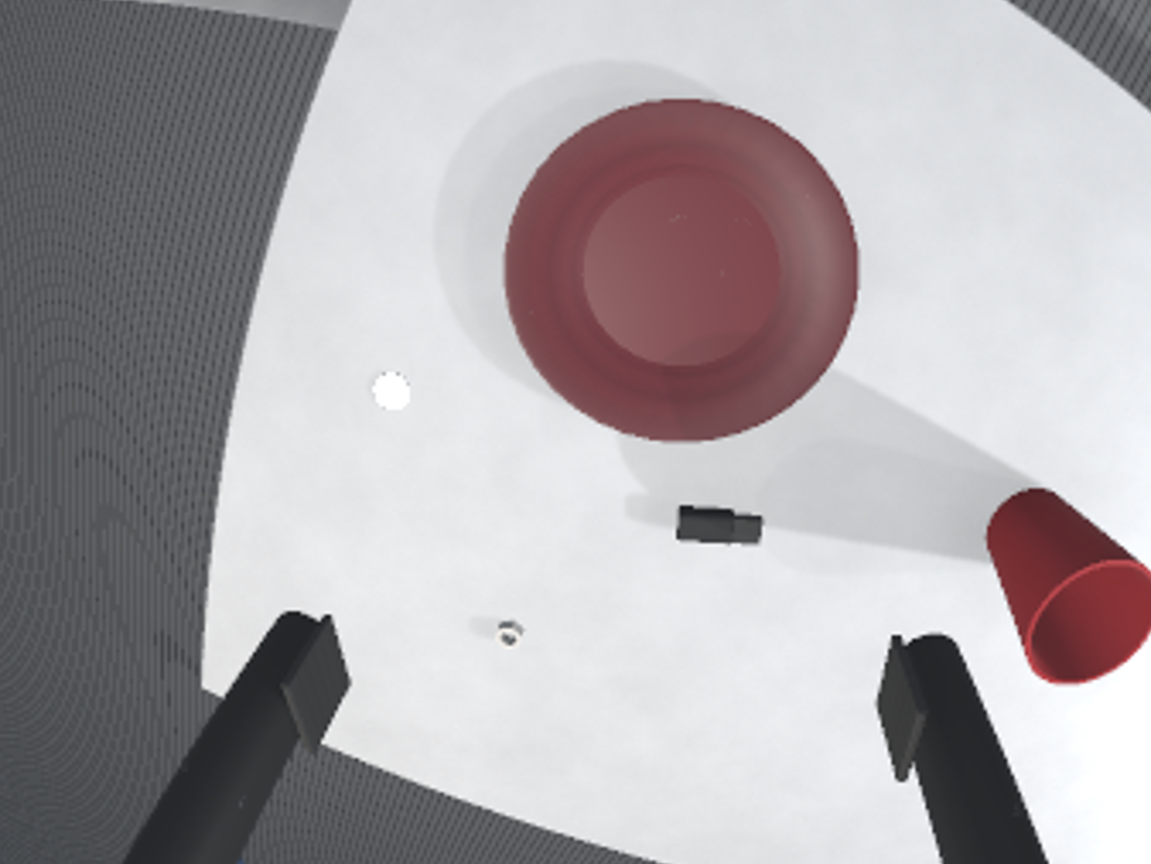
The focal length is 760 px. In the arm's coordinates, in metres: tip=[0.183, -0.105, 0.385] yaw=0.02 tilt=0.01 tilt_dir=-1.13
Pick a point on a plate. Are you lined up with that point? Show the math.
Plate: at (681, 271)
Going straight down, the gripper lands at: (661, 268)
Error right in the picture ≈ 0.010 m
Error up in the picture ≈ -0.001 m
Picture right, in the arm's axes = (cos(yaw), sin(yaw)) = (cos(0.02), sin(0.02)) = (1.000, 0.020)
Picture up, in the arm's axes = (-sin(yaw), cos(yaw)) = (-0.020, 1.000)
Move = error right · picture right + error up · picture up = 0.010 · (1.000, 0.020) + (-0.001) · (-0.020, 1.000) = (0.010, -0.001) m
Goal = tip + move = (0.183, -0.105) + (0.010, -0.001) = (0.193, -0.106) m
Distance to move = √(0.010² + (-0.001)²) = 0.010 m
Lined up (within 0.02 m)? 0.010 < 0.02, so yes
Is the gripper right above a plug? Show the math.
Plug: at (718, 527)
Going straight down, the gripper lands at: (661, 268)
Error right in the picture ≈ 0.034 m
Error up in the picture ≈ -0.142 m
Picture right, in the arm's axes = (cos(yaw), sin(yaw)) = (cos(0.02), sin(0.02)) = (1.000, 0.020)
Picture up, in the arm's axes = (-sin(yaw), cos(yaw)) = (-0.020, 1.000)
Move = error right · picture right + error up · picture up = 0.034 · (1.000, 0.020) + (-0.142) · (-0.020, 1.000) = (0.037, -0.141) m
Goal = tip + move = (0.183, -0.105) + (0.037, -0.141) = (0.220, -0.246) m
Distance to move = √(0.037² + (-0.141)²) = 0.146 m
Lined up (within 0.02 m)? 0.146 ≥ 0.02, so no
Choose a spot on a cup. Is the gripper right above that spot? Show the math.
Cup: at (1087, 609)
Going straight down, the gripper lands at: (661, 268)
Error right in the picture ≈ 0.256 m
Error up in the picture ≈ -0.171 m
Picture right, in the arm's axes = (cos(yaw), sin(yaw)) = (cos(0.02), sin(0.02)) = (1.000, 0.020)
Picture up, in the arm's axes = (-sin(yaw), cos(yaw)) = (-0.020, 1.000)
Move = error right · picture right + error up · picture up = 0.256 · (1.000, 0.020) + (-0.171) · (-0.020, 1.000) = (0.259, -0.166) m
Goal = tip + move = (0.183, -0.105) + (0.259, -0.166) = (0.442, -0.271) m
Distance to move = √(0.259² + (-0.166)²) = 0.308 m
Lined up (within 0.02 m)? 0.308 ≥ 0.02, so no
